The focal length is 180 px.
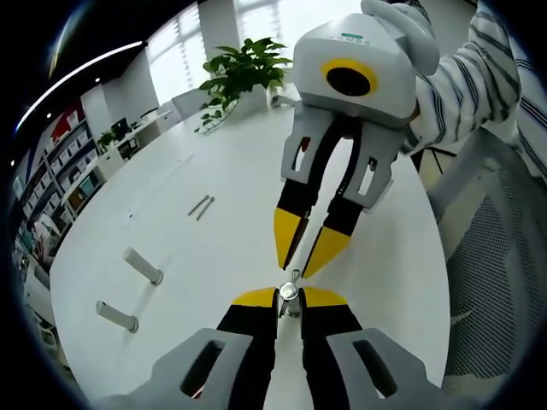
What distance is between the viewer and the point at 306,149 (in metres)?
0.13

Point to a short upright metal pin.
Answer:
(291, 301)

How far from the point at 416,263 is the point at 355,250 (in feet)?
0.27

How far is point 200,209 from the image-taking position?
0.933 ft

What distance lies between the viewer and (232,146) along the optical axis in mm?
454

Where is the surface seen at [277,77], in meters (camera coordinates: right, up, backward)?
(-0.037, 0.576, -0.640)

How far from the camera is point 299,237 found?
13.9 cm

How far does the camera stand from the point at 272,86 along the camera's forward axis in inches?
29.04

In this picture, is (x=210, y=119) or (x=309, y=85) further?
(x=210, y=119)

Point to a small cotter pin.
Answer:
[295, 275]

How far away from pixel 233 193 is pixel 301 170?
8.03 inches

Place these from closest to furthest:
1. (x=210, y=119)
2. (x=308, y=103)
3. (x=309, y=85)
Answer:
1. (x=309, y=85)
2. (x=308, y=103)
3. (x=210, y=119)

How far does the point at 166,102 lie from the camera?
2.69 meters

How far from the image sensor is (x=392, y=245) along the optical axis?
193mm

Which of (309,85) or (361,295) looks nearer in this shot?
(309,85)

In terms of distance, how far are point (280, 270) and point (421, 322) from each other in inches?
6.77

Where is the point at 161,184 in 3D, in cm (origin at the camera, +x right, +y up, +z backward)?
(-31.9, 6.3, -38.0)

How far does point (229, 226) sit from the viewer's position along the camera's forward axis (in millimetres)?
249

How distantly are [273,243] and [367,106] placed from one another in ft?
0.59
